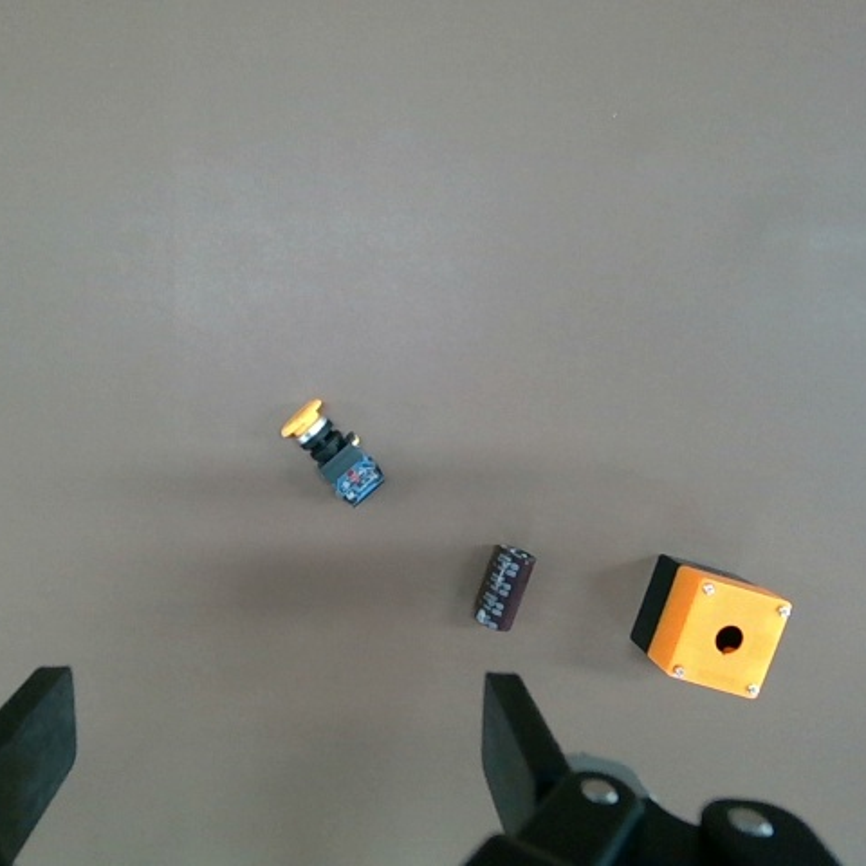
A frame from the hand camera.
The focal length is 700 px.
To get my fingers lined up with the small dark component at (509,569), which way and how far do I move sideways? Answer in a sentence. -> The TCP must translate sideways to align with the small dark component at (509,569), by 15.0 centimetres to the right.
